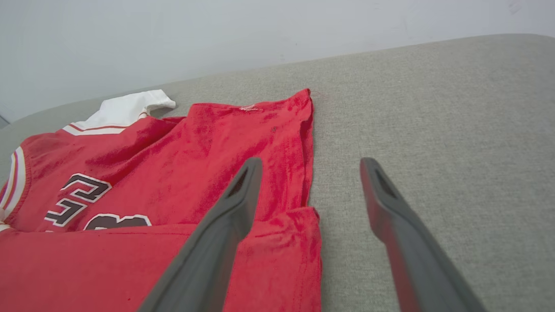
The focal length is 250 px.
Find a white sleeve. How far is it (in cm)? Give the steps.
Pixel: (122, 110)
Edge pixels: (73, 134), (164, 92)
Size in the image = sqrt((164 - 73)^2 + (134 - 92)^2) = 100 px
Real size: about 14.1 cm
Depth = focal length * real size / size in the image = 250 * 14.1 / 100 = 35.2 cm
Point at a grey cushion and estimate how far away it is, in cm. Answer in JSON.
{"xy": [489, 116], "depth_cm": 23.6}
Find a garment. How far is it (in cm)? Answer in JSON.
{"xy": [125, 176], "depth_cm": 26.4}
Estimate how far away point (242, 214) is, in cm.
8.1
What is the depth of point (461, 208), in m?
0.180
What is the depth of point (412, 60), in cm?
34.0
